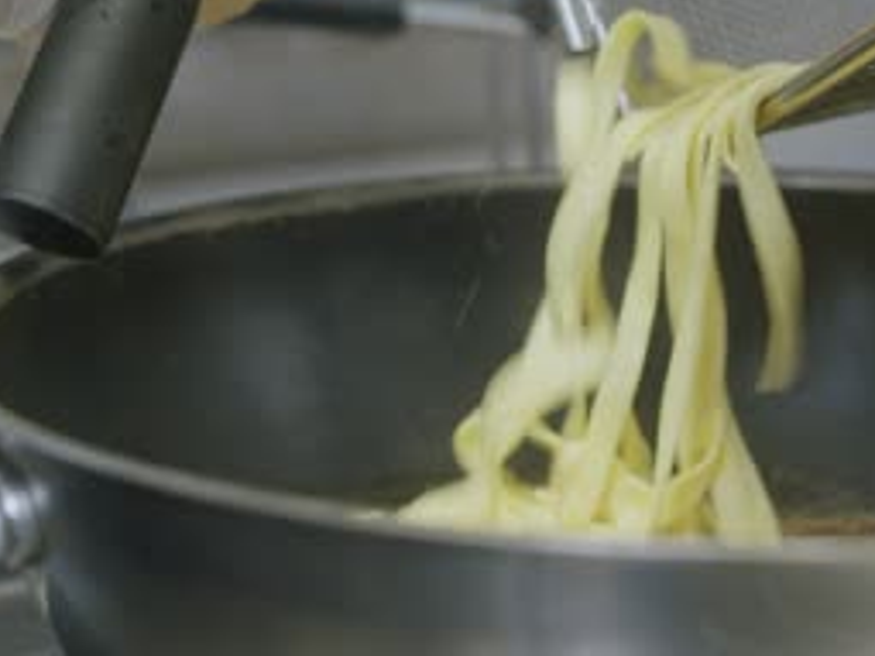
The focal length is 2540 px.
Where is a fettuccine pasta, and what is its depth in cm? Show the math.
Location: (657, 297)
Opposite edges: (588, 530), (684, 36)
Apparent size = √((684 − 588)² + (530 − 36)²) = 503 px
Actual size ≈ 14.0 cm
Distance = focal length × actual size ÷ apparent size = 2540 × 14.0 ÷ 503 = 70.7 cm
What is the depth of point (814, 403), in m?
0.780
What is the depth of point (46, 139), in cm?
62.1
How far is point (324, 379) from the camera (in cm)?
75.3
